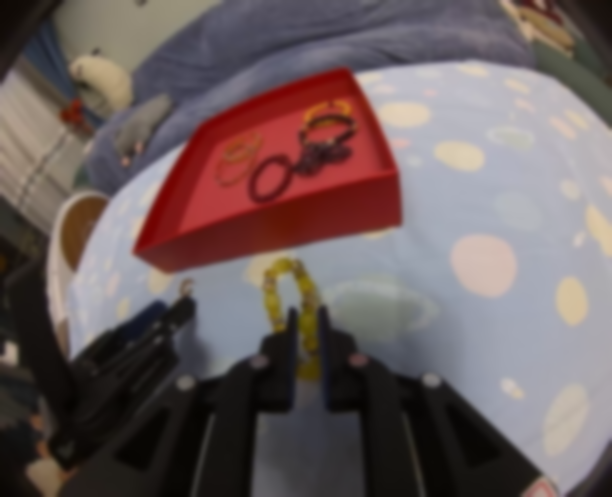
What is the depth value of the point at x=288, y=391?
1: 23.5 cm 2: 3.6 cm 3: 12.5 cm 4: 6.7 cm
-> 4: 6.7 cm
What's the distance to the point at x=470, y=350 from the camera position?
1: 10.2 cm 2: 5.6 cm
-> 1: 10.2 cm
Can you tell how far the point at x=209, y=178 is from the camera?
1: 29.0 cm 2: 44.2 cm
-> 1: 29.0 cm
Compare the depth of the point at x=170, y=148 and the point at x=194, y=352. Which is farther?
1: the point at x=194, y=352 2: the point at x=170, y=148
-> 2: the point at x=170, y=148
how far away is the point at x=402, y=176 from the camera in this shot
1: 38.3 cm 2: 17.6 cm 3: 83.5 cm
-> 2: 17.6 cm
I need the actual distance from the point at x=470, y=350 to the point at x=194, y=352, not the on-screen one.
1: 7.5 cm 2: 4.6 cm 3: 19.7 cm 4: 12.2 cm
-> 3: 19.7 cm
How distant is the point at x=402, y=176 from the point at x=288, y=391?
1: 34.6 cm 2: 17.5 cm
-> 2: 17.5 cm
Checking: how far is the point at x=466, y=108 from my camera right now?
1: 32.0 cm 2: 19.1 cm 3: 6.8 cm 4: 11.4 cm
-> 2: 19.1 cm
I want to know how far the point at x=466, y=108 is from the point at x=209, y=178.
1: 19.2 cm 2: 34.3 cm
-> 2: 34.3 cm
